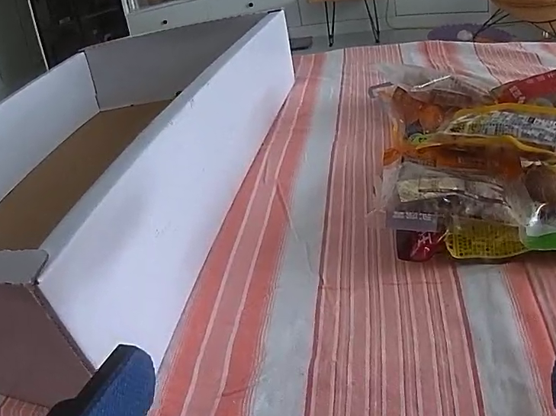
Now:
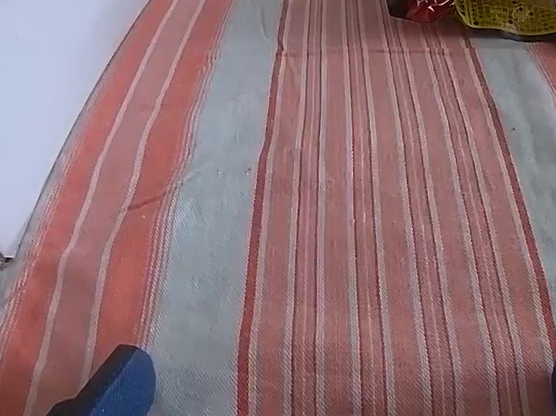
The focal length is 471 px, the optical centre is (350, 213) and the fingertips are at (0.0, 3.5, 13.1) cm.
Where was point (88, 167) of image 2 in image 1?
[189, 363]
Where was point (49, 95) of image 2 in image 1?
[160, 311]
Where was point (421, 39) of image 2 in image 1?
[421, 271]
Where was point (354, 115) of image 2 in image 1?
[372, 338]
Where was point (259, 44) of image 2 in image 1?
[306, 277]
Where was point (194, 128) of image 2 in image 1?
[264, 342]
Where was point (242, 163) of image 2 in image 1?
[298, 369]
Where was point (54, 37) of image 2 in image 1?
[162, 270]
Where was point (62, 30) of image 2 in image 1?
[167, 264]
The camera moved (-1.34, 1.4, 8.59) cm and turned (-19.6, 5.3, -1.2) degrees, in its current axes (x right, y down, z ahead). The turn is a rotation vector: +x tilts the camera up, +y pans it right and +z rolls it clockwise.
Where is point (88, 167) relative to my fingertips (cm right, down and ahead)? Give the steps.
In image 1: (189, 363)
Lens distortion: too large to triangulate
Estimated depth ≈ 15.2 cm
Right of the camera ≈ -9.6 cm
Down from the camera ≈ -1.7 cm
From the fingertips = (right, down, depth) - fingertips = (-9.6, -1.7, 15.2) - (0.0, 3.5, 13.1) = (-9.6, -5.2, 2.1) cm
Would closing now pinch that exact spot? no
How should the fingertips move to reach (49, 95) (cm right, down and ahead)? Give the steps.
In image 1: (160, 311)
Lens distortion: too large to triangulate
Estimated depth ≈ 14.8 cm
Right of the camera ≈ -11.4 cm
Down from the camera ≈ -4.5 cm
From the fingertips = (right, down, depth) - fingertips = (-11.4, -4.5, 14.8) - (0.0, 3.5, 13.1) = (-11.4, -8.0, 1.7) cm
Would closing now pinch that exact spot? no
